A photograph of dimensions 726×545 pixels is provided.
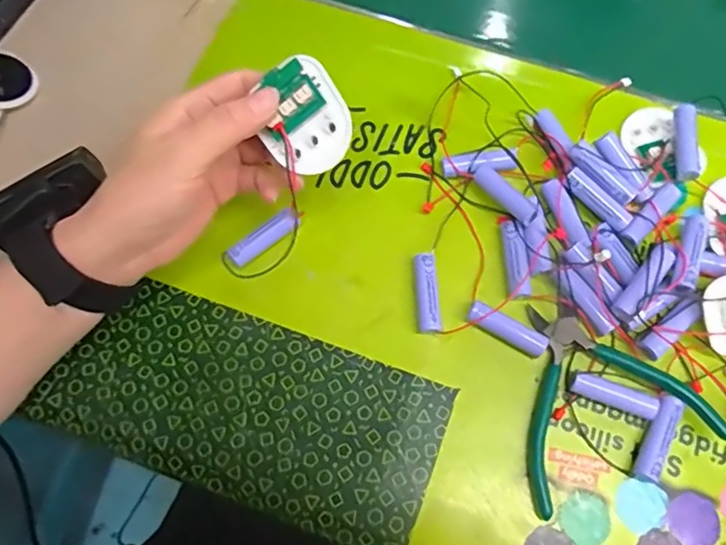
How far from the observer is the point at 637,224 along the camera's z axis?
1.163 feet

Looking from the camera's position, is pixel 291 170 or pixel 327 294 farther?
pixel 327 294

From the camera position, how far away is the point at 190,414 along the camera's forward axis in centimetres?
35.3

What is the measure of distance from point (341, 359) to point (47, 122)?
290mm

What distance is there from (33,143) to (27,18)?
3.98 inches

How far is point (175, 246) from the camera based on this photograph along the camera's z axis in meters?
0.33

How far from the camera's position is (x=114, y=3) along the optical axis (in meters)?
0.47

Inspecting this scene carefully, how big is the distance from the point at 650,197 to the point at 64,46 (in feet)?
1.47

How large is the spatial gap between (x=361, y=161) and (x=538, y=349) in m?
0.17

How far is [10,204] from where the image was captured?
327 mm

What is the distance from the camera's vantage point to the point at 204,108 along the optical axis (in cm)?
30.4

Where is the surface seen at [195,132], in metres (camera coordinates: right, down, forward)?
(-0.083, -0.070, 0.296)

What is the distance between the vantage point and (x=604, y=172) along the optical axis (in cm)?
35.4

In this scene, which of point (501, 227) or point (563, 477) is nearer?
point (563, 477)

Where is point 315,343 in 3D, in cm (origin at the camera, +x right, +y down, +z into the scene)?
(-2.9, 4.4, 36.3)

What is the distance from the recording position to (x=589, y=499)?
31.8 centimetres

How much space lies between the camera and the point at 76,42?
18.38 inches

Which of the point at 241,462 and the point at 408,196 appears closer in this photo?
the point at 241,462

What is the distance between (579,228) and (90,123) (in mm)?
382

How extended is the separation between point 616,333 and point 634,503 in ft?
0.32

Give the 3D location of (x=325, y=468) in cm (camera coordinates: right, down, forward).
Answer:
(-2.1, 11.3, 33.6)
